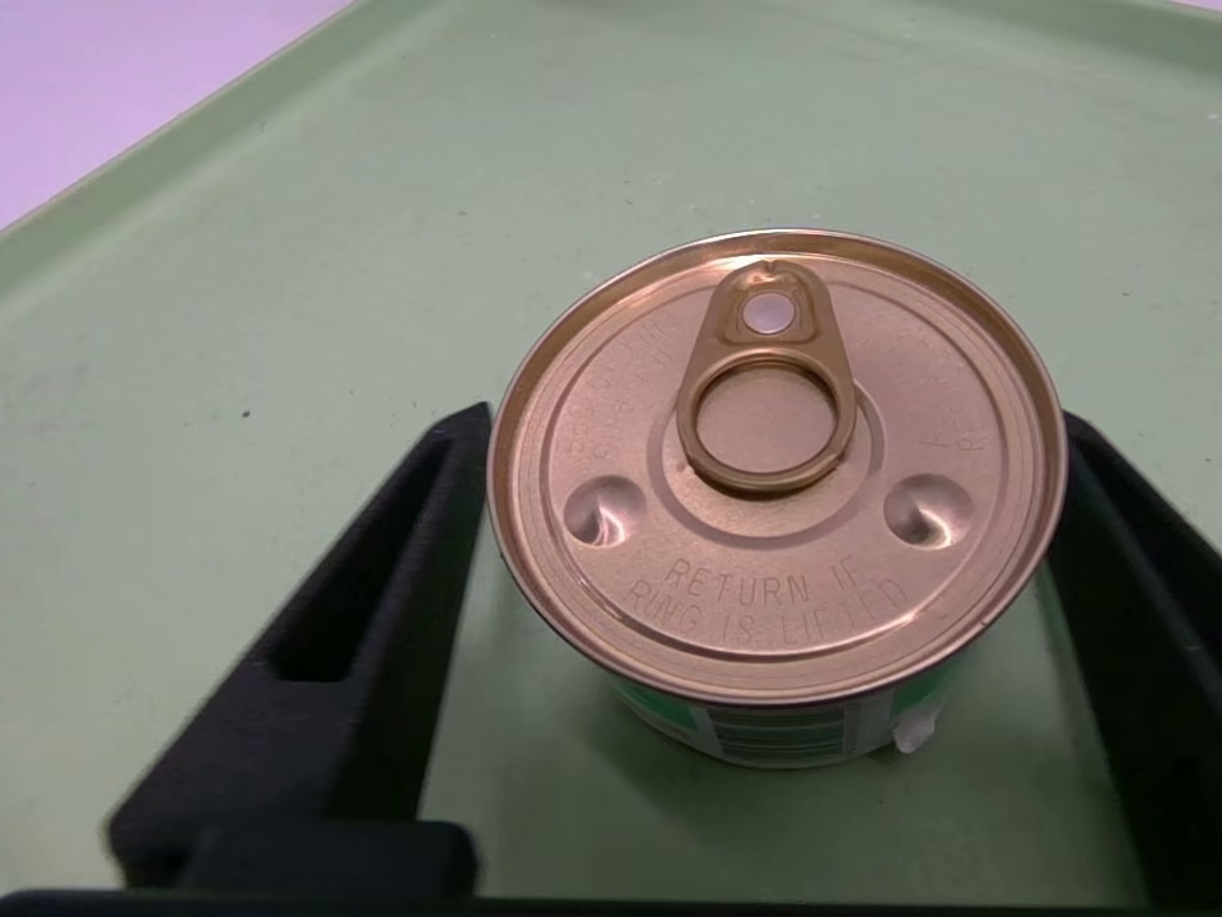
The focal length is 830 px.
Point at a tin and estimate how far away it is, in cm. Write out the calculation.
Position in the image: (777, 471)
Endpoints: (547, 332), (993, 621)
Apparent size = √((993 - 547)² + (621 - 332)²) = 531 px
Actual size ≈ 6.5 cm
Depth = focal length × actual size / apparent size = 830 × 6.5 / 531 = 10.2 cm
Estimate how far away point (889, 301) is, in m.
0.105
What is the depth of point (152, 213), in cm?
20.7
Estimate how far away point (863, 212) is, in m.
0.167
